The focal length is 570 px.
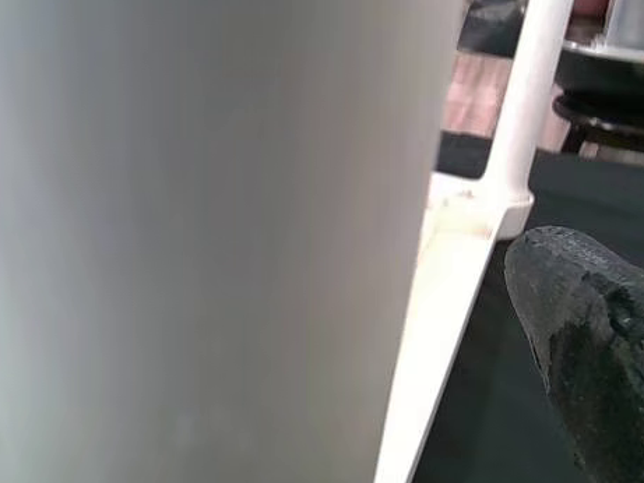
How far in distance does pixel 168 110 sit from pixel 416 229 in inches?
1.38

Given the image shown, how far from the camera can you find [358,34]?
50mm

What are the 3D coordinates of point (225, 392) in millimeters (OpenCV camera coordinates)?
(-10, 16, 59)

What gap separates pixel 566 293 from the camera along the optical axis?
0.08 m

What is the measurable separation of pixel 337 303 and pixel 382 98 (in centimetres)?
2.2

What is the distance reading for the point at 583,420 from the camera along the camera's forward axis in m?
0.08

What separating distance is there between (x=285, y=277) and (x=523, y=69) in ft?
1.59

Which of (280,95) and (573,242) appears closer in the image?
(280,95)

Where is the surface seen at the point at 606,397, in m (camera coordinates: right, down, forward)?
(0.034, 0.019, 0.072)

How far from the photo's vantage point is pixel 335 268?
0.06 metres

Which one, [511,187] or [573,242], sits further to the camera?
[511,187]

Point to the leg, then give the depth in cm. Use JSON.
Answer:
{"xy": [187, 193], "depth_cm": 4.9}

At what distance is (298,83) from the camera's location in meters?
0.05

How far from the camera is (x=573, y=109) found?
3.218 feet

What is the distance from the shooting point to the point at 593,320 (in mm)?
75

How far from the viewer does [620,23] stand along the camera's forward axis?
87.8 centimetres

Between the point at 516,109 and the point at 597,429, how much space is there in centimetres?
46.2
